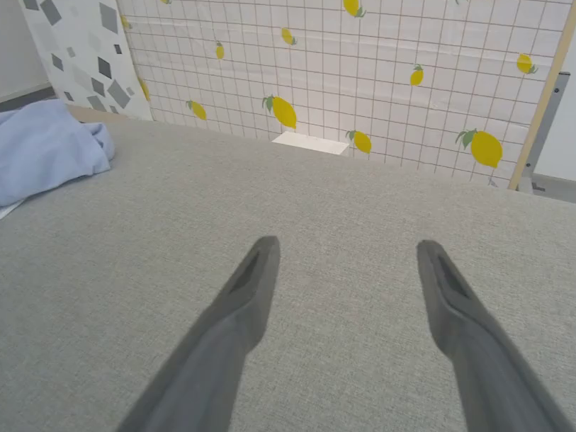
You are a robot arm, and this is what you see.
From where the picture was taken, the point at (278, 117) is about 43.0 inches away.
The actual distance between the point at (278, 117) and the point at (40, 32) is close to 40.5 inches.
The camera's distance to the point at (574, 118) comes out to 32.9 inches.
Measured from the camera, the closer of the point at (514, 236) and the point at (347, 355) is the point at (347, 355).
